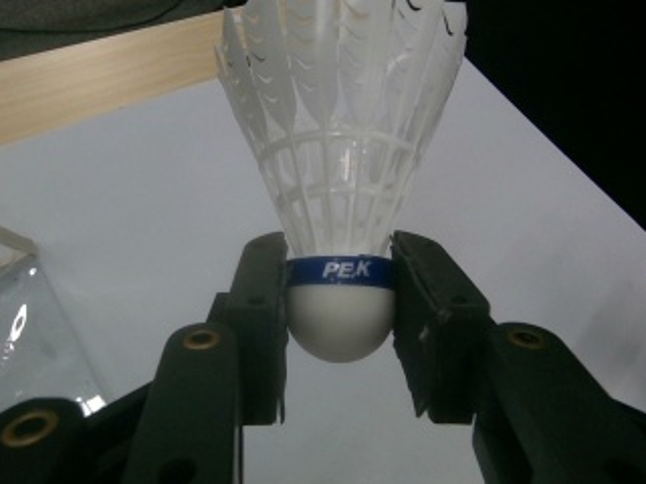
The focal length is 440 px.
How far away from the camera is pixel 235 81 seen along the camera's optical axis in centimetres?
9.4

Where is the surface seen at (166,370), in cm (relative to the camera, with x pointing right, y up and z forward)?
(-2.3, -1.9, 6.2)

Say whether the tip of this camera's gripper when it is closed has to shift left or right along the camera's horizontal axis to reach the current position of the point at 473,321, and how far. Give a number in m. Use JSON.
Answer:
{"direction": "right", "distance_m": 0.022}

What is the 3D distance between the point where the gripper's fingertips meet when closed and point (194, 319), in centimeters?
21.1

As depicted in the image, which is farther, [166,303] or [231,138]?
[231,138]

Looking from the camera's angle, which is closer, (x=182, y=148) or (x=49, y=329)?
(x=49, y=329)

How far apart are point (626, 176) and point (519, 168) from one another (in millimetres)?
220

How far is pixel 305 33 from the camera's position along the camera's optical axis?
84 mm

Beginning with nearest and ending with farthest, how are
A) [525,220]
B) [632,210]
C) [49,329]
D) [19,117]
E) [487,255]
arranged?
[49,329] < [19,117] < [487,255] < [525,220] < [632,210]

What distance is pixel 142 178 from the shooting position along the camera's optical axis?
1.092 feet

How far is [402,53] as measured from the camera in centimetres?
8.7

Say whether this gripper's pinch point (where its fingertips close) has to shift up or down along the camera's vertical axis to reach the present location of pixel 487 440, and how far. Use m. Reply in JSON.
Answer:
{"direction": "down", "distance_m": 0.025}

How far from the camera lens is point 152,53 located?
418mm

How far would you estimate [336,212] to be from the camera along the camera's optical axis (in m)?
0.092

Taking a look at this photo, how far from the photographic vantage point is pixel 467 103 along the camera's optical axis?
0.502 m

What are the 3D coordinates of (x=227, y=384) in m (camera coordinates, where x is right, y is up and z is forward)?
(-0.013, -0.020, 0.060)

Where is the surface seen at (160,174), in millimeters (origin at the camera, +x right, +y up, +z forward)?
(-129, 54, 340)

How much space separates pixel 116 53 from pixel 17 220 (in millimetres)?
201

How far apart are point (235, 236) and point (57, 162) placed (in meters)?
0.144

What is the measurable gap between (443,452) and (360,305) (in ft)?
0.887

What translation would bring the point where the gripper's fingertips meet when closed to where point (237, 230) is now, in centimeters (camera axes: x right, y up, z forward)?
(-7.0, 1.6, 22.5)

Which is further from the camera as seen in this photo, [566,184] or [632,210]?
[632,210]

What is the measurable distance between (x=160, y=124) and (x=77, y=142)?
0.217 feet

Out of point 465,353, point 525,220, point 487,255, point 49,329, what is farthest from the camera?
point 525,220

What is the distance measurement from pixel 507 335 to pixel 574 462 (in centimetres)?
2.5

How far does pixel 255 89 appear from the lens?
0.299 ft

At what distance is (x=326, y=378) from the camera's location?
1.016 feet
